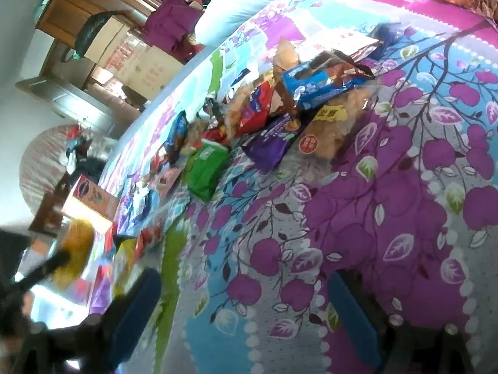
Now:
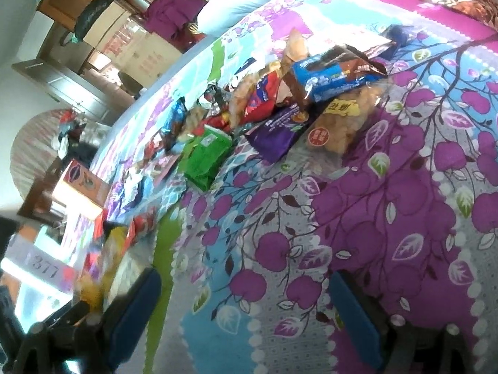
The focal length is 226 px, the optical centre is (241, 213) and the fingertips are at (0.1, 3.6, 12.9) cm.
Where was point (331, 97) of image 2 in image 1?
[320, 103]
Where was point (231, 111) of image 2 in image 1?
[226, 124]
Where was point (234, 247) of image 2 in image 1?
[230, 254]
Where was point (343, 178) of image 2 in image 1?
[333, 184]
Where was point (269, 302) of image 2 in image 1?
[264, 305]
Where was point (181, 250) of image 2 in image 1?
[185, 259]
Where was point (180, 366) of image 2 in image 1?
[183, 369]
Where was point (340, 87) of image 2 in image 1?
[328, 93]
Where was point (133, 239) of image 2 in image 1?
[141, 250]
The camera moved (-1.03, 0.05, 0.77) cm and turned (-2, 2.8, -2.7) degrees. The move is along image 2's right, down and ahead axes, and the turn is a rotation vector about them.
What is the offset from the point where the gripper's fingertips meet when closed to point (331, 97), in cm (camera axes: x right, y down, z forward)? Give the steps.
Same point in image 1: (320, 103)
Lens distortion: too large to triangulate
Depth by eye ≈ 14.5 cm
Right of the camera ≈ 6.9 cm
Down from the camera ≈ -8.8 cm
Offset = (right, down, depth) - fingertips = (6.9, -8.8, 14.5) - (0.1, 3.6, 12.9) = (6.8, -12.4, 1.6) cm
Would the fingertips close on that exact spot? no
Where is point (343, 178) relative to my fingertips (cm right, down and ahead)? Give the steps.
Same point in image 1: (333, 184)
Lens distortion: too large to triangulate
Depth by eye ≈ 12.3 cm
Right of the camera ≈ 6.1 cm
Down from the camera ≈ -2.0 cm
Offset = (right, down, depth) - fingertips = (6.1, -2.0, 12.3) - (0.1, 3.6, 12.9) = (6.0, -5.6, -0.6) cm
Would the fingertips close on that exact spot? no
